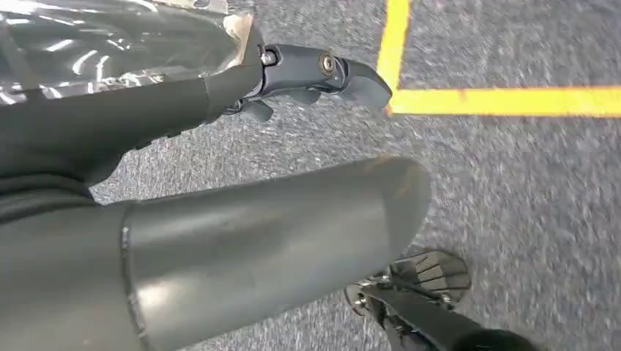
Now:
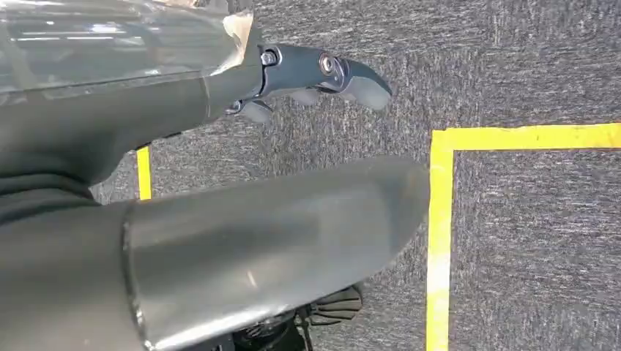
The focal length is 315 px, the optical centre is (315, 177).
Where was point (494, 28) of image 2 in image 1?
out of view
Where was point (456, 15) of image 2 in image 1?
out of view
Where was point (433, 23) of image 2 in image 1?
out of view
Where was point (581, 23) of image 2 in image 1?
out of view
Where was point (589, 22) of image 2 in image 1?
out of view
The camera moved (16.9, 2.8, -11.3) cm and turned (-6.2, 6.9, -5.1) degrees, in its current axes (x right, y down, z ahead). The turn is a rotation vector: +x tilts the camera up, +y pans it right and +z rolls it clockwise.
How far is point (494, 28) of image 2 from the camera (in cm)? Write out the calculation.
Same point in image 1: out of view, so can't triangulate
Estimated depth ~ 30.0 cm
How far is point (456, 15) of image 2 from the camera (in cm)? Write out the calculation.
Same point in image 1: out of view, so can't triangulate
Estimated depth ~ 30.8 cm
